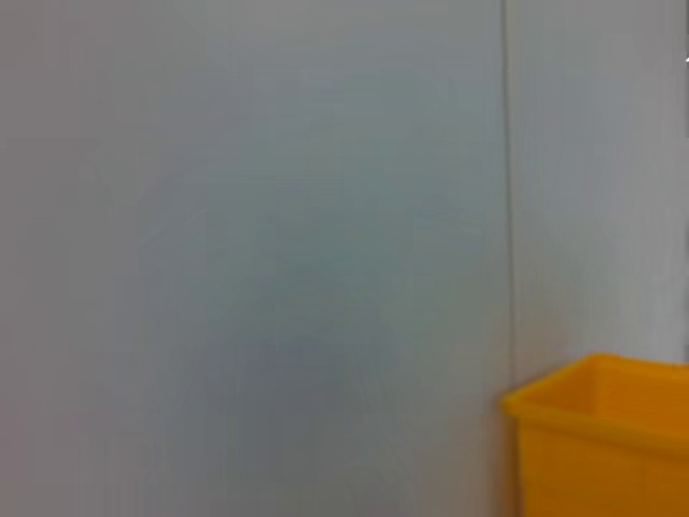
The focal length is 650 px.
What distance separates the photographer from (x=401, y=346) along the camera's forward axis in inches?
16.23

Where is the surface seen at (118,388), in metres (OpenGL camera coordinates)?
(-0.092, -0.054, -0.280)

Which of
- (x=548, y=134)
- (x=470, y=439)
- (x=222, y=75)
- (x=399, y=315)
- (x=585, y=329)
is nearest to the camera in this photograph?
(x=222, y=75)

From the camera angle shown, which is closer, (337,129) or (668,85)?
(337,129)

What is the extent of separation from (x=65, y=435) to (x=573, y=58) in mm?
497

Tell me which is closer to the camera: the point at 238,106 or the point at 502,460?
the point at 238,106

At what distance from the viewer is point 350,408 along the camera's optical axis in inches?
15.00

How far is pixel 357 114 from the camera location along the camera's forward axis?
374 millimetres

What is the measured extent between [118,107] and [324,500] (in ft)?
0.774

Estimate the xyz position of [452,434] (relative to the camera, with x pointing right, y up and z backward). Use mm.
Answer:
(80, -121, -458)

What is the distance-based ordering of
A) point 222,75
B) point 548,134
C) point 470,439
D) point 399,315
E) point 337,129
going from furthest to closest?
point 548,134 > point 470,439 > point 399,315 > point 337,129 > point 222,75

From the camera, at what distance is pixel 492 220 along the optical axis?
0.485 meters

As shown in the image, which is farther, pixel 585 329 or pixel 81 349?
pixel 585 329

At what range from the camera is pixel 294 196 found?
342mm

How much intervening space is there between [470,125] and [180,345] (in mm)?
265

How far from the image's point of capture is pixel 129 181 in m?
0.276

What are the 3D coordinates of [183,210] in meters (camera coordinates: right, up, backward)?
(-0.069, 0.023, -0.295)

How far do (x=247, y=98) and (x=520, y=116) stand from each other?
0.872ft

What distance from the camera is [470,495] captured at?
0.479m

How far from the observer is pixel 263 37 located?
0.323m

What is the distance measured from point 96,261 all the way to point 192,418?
3.45 inches

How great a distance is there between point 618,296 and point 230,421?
1.565ft

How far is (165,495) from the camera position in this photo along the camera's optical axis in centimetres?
29.9
